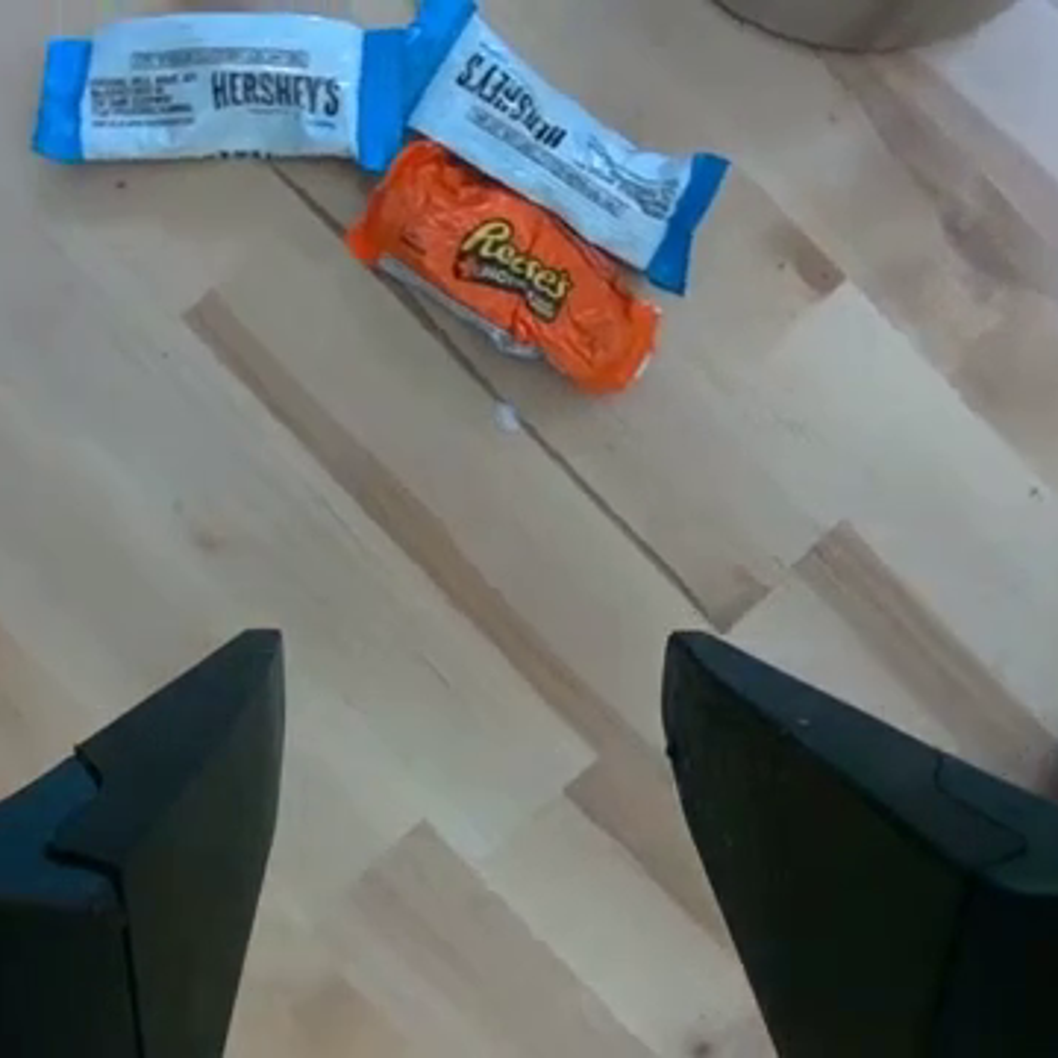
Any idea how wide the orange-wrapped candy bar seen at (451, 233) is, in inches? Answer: roughly 1.2 in
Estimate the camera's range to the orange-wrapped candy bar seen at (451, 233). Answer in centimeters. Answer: roughly 22.7 cm
